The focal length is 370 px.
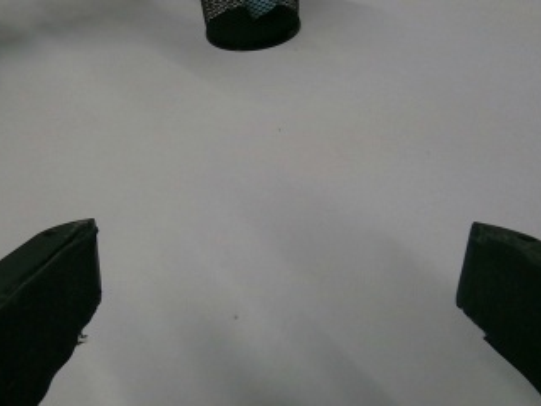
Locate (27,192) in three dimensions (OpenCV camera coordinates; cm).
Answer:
(-14.5, -0.7, 20.8)

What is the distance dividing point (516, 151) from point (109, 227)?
0.211 metres

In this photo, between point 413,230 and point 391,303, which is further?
point 413,230

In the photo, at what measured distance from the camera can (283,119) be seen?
0.231m

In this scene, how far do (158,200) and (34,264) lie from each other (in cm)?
13.1

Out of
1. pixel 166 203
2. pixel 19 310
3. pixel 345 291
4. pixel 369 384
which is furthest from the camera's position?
pixel 166 203

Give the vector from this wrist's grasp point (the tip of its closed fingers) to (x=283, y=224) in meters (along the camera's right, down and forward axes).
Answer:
(0.006, 0.004, 0.063)

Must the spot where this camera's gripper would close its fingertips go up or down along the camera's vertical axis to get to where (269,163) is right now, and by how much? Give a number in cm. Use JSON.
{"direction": "up", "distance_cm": 2.9}

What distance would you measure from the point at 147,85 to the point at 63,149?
0.270 feet

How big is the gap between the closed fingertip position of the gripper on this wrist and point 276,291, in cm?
5.0

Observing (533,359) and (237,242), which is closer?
(533,359)

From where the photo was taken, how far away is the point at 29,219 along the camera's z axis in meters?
0.193

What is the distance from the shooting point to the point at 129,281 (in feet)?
0.531

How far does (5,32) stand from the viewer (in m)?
0.380

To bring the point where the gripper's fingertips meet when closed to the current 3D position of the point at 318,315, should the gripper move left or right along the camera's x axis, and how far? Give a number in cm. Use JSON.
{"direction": "right", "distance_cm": 1.9}

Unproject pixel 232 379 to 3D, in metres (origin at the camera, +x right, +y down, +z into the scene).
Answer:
(-0.014, 0.063, 0.131)

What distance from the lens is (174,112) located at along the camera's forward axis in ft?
0.814

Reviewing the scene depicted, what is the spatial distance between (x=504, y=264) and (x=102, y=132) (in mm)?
237

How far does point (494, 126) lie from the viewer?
20.9cm

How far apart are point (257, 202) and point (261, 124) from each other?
0.212 feet

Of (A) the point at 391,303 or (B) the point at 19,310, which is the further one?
(A) the point at 391,303

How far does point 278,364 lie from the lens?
133 mm

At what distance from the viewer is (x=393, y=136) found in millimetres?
211

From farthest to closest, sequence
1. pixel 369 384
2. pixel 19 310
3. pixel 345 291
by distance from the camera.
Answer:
pixel 345 291
pixel 369 384
pixel 19 310

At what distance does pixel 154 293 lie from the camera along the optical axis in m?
0.157

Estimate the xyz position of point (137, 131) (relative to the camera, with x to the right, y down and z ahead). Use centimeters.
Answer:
(-8.8, -4.8, 23.7)

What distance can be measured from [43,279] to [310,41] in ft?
0.927
